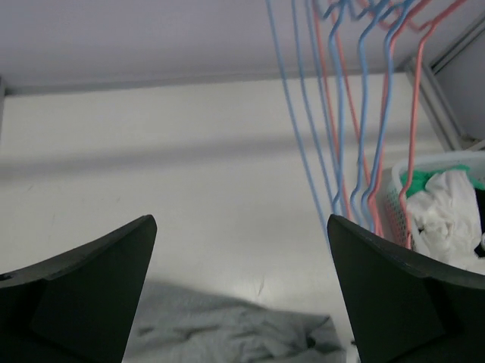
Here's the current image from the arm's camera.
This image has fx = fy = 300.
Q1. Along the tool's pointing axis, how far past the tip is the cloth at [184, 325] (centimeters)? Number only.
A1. 4.8

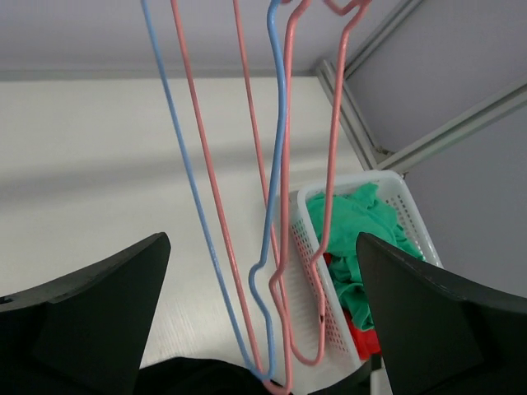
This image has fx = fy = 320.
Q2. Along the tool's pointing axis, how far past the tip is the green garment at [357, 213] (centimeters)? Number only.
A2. 24.7

